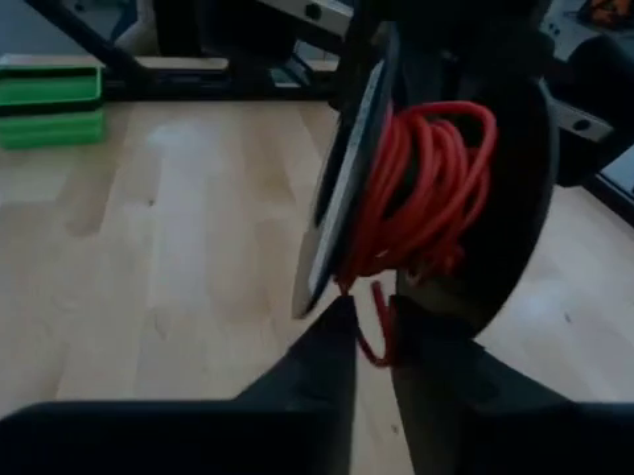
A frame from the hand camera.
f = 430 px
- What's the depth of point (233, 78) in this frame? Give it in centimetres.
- 60.9 cm.
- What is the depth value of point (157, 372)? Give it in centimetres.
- 26.6 cm.
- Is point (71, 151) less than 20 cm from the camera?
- No.
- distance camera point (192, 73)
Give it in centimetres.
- 61.5 cm.
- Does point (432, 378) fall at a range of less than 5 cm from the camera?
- No.
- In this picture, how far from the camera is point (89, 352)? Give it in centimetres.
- 27.3 cm.
